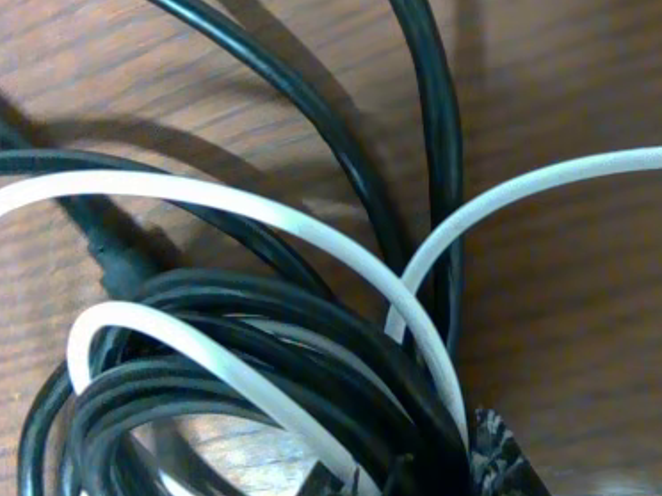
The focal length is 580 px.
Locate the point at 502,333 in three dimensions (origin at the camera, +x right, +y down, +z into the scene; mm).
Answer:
(28, 14, 90)

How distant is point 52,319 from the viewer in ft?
0.39

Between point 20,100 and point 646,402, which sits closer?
point 646,402

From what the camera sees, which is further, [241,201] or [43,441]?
[43,441]

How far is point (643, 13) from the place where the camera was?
79 millimetres

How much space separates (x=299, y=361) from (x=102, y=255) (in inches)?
1.78

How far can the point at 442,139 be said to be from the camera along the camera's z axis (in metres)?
0.09

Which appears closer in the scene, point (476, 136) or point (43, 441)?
point (476, 136)

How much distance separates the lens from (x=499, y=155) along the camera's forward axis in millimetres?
88

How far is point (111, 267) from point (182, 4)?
4.7 centimetres

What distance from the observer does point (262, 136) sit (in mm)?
102

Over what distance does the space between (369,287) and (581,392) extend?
0.04 metres

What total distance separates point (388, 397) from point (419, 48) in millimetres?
53

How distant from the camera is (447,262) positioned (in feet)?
0.29

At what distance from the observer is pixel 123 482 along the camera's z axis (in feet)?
0.36

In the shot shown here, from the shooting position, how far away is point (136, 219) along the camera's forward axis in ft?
0.36

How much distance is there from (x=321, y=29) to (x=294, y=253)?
3.7cm

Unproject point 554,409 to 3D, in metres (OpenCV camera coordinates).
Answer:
(0.036, 0.026, 0.088)

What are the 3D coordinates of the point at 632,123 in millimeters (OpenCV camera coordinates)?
(45, -19, 81)

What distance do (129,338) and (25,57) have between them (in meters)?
0.06

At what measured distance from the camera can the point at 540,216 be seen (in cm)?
8.7
